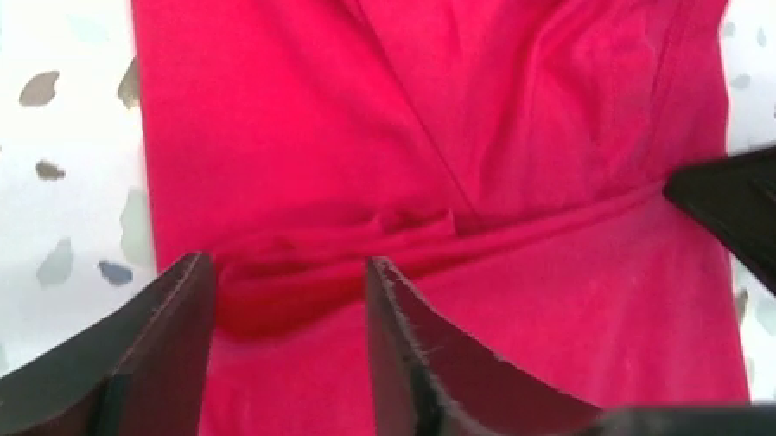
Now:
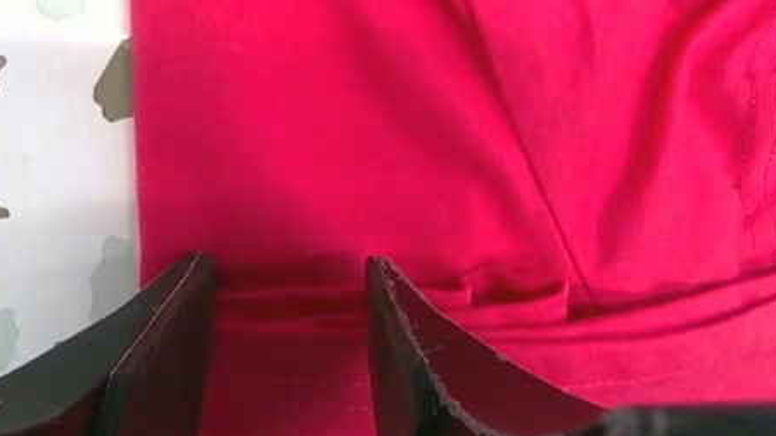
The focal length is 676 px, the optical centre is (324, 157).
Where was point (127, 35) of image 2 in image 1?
[135, 55]
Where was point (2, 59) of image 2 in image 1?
[56, 73]
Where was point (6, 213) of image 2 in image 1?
[61, 174]
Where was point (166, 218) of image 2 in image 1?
[167, 174]
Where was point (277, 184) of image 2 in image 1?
[241, 147]
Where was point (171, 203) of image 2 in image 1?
[170, 163]
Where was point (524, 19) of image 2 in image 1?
[406, 24]
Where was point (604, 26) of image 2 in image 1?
[467, 25]
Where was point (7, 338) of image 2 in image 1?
[65, 257]
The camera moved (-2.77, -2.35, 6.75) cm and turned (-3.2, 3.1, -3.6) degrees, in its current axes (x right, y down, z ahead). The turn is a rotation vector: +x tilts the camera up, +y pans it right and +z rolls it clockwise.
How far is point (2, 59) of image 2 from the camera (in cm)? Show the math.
Match in image 1: (56, 73)
Lens distortion: small
Corrected for the turn = (56, 73) rotated by (3.2, -3.1, 3.6) degrees = (17, 13)
Parallax in y = 13 - 59 = -46 px
Pixels from centre = 13 - 157 = -144 px
Depth = (focal length · move down - pixels from centre · move ahead) / parallax = (676 · (-2.35) - (-144) · 6.75) / (-46) = (-1588.6 - (-972)) / (-46) = -616.6 / (-46) = 13.4 cm
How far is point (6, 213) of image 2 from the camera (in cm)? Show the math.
Match in image 1: (61, 174)
Lens distortion: small
Corrected for the turn = (61, 174) rotated by (3.2, -3.1, 3.6) degrees = (18, 118)
Parallax in y = 118 - 213 = -95 px
Pixels from centre = 118 - 157 = -39 px
Depth = (focal length · move down - pixels from centre · move ahead) / parallax = (676 · (-2.35) - (-39) · 6.75) / (-95) = (-1588.6 - (-263.25)) / (-95) = -1325.35 / (-95) = 14.0 cm
